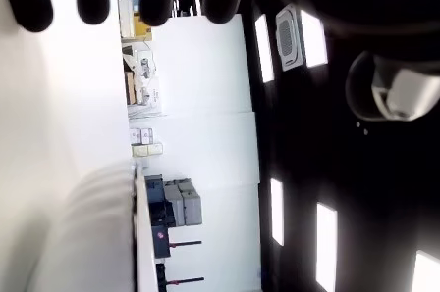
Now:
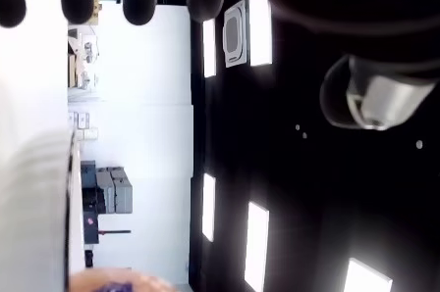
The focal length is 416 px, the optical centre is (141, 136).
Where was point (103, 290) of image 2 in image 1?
out of view
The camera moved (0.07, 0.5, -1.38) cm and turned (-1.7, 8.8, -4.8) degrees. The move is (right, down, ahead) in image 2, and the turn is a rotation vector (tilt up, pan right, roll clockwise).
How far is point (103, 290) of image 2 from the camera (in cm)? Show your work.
In image 1: out of view, so can't triangulate
Estimated depth ≈ 14.4 cm
